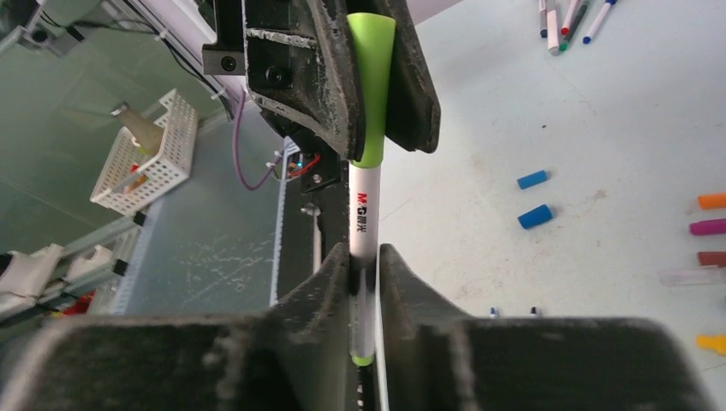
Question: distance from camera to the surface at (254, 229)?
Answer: Roughly 605 millimetres from the viewpoint.

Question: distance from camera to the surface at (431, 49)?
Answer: Roughly 655 millimetres from the viewpoint.

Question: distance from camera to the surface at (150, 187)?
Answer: Roughly 805 millimetres from the viewpoint.

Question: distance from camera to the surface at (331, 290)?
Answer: Roughly 95 millimetres from the viewpoint.

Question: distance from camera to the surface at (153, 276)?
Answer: Roughly 668 millimetres from the viewpoint.

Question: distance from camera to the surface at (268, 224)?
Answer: Roughly 594 millimetres from the viewpoint.

